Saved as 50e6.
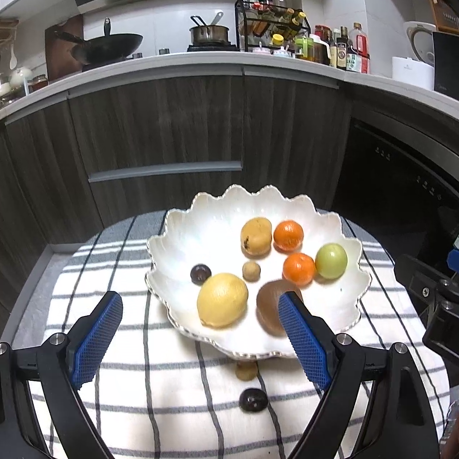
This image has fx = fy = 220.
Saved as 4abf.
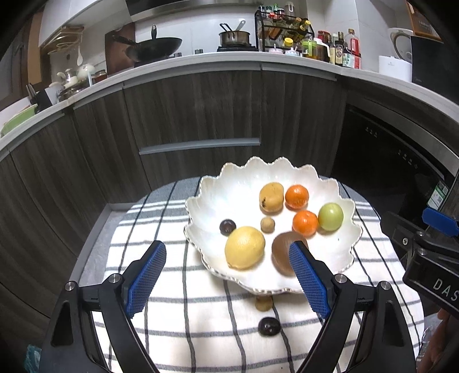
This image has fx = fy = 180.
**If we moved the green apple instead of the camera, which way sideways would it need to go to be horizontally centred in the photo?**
left

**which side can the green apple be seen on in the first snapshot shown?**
right

